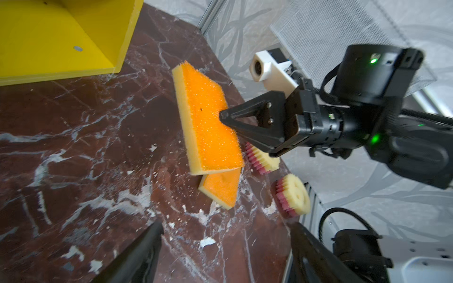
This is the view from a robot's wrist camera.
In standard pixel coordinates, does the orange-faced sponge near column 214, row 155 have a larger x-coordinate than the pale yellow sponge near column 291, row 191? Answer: No.
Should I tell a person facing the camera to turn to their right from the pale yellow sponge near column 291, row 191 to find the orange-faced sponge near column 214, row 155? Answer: Yes.
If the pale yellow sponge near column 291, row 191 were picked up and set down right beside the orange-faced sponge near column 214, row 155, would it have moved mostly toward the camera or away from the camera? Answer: Toward the camera.
